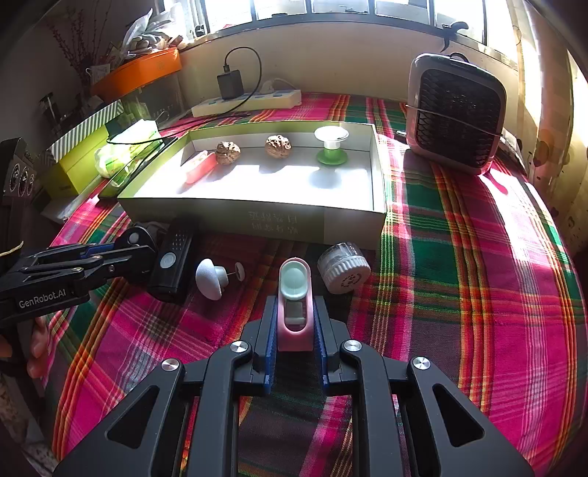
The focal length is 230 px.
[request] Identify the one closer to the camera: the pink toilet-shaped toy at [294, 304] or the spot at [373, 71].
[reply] The pink toilet-shaped toy at [294, 304], I think.
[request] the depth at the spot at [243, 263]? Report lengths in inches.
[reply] Depth: 6.1 in.
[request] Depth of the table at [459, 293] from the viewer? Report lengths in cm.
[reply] It's roughly 12.0 cm from the lens.
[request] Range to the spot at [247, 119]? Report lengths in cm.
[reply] 35.3 cm from the camera.
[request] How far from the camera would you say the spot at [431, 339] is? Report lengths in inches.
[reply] I'd estimate 4.2 in.
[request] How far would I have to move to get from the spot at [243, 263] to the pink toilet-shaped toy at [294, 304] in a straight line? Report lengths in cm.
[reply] About 6.0 cm, straight-line.
